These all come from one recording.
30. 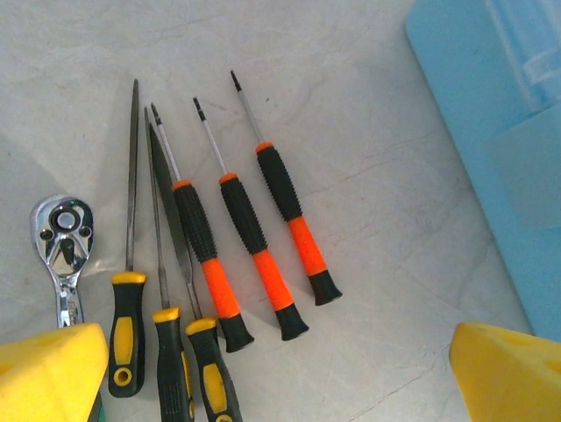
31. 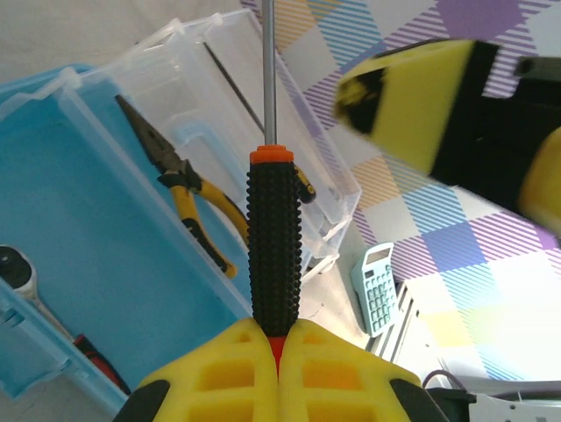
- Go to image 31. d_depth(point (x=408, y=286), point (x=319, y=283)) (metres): 0.220
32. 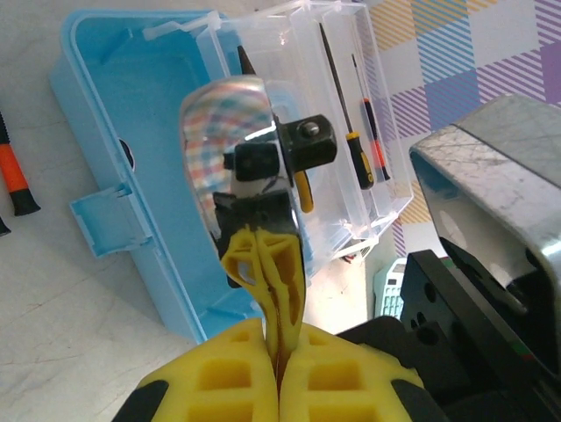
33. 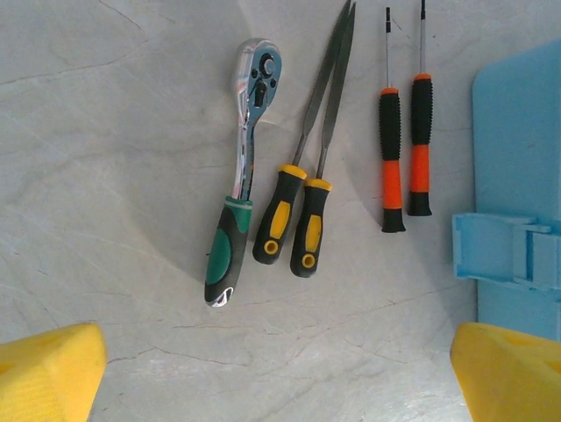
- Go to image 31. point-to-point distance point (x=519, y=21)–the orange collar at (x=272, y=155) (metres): 0.585
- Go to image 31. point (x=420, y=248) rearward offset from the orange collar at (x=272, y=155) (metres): 0.598
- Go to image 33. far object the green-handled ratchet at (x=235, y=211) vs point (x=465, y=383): green-handled ratchet at (x=235, y=211)
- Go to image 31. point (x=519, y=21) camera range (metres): 0.480
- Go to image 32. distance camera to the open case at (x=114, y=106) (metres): 0.294
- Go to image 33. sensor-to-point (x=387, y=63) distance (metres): 0.228
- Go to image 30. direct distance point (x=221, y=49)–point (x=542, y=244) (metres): 0.211
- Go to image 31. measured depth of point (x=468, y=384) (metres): 0.719
